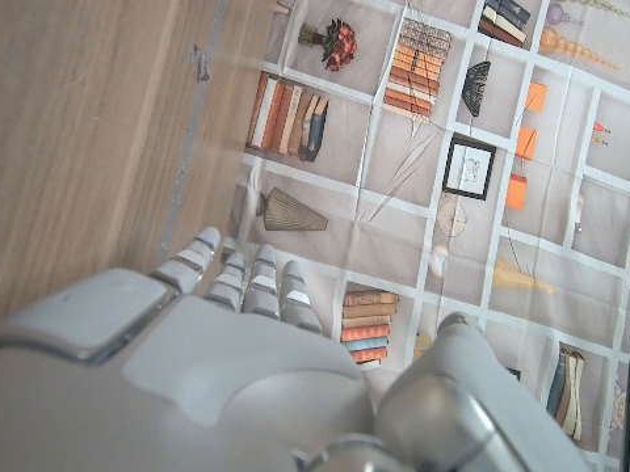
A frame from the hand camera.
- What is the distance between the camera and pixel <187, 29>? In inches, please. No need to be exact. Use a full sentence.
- In this image, the depth of pixel <187, 29> is roughly 8 in.
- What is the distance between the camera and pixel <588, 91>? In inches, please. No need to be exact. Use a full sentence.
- In this image, the depth of pixel <588, 91> is roughly 26 in.
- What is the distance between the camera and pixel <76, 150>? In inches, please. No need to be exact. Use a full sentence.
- In this image, the depth of pixel <76, 150> is roughly 5 in.
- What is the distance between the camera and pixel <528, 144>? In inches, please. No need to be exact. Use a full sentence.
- In this image, the depth of pixel <528, 144> is roughly 25 in.
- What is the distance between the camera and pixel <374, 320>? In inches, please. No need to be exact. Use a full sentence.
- In this image, the depth of pixel <374, 320> is roughly 22 in.
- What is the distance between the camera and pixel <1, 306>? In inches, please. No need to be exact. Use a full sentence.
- In this image, the depth of pixel <1, 306> is roughly 4 in.
